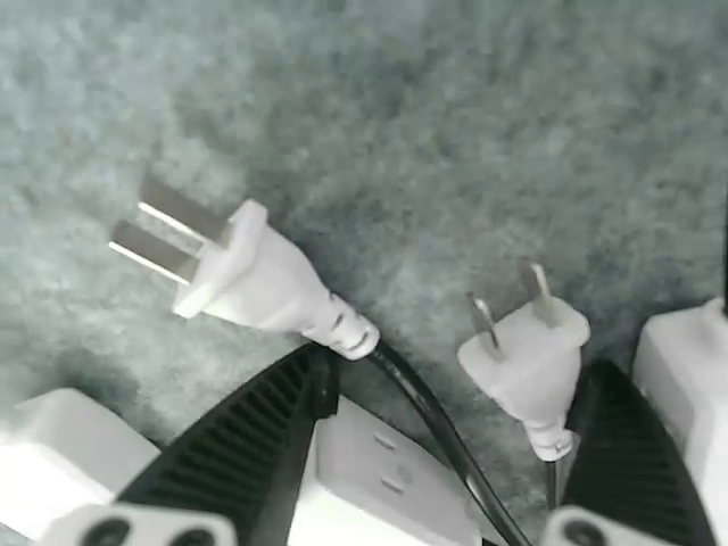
What's farther from the viewpoint: pixel (672,386) or pixel (399,436)?
a. pixel (399,436)
b. pixel (672,386)
Answer:
a.
Which of the two, pixel (346,205) or pixel (31,352), is further from the camera?
a. pixel (346,205)
b. pixel (31,352)
Answer:
b.
how far away is pixel (497,290) from the camera in this shot
a. 80.5cm
b. 41.1cm
c. 10.7cm
d. 21.0cm
Answer:
c.
I want to know how far pixel (468,134) is from the camera.
a. 4.1cm
b. 8.9cm
Answer:
b.
What's the z-distance of pixel (24,275) from the camera?
a. 5.8cm
b. 10.7cm
Answer:
b.
How far is it from pixel (31,352) over to pixel (399,436)?
a. 4.5cm
b. 8.9cm
Answer:
b.
How far is it from pixel (468,134) over to pixel (346,205)?
a. 2.5cm
b. 1.3cm
c. 5.1cm
Answer:
a.
